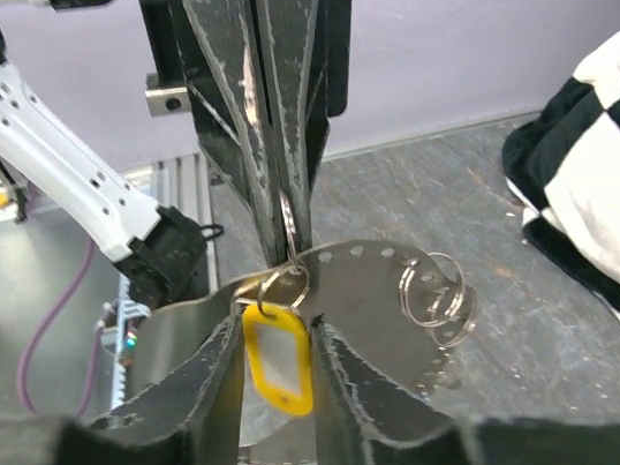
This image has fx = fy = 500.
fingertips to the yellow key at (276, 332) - 0.3 centimetres
